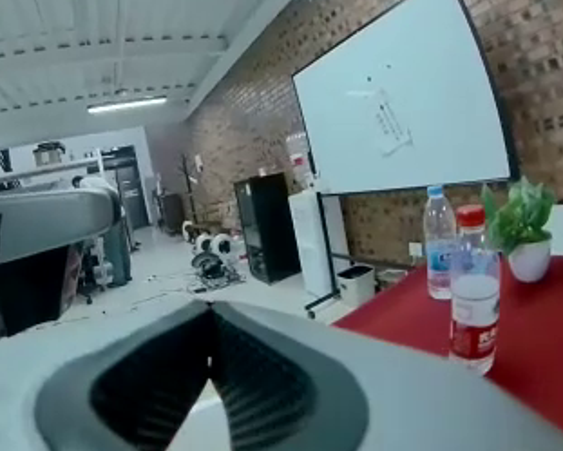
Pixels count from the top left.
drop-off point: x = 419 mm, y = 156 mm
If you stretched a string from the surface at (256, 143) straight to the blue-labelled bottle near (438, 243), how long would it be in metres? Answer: 2.75 m
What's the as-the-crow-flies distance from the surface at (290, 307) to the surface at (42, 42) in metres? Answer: ~3.59 m
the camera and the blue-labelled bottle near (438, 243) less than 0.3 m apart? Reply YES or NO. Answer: NO.
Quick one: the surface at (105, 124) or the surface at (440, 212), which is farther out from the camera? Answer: The surface at (105, 124) is more distant.
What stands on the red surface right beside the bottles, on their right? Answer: A green plant in a white pot
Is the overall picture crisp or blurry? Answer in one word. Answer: Blurry
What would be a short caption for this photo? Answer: Gripper's view of a cluttered workshop
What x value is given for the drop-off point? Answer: 419 mm
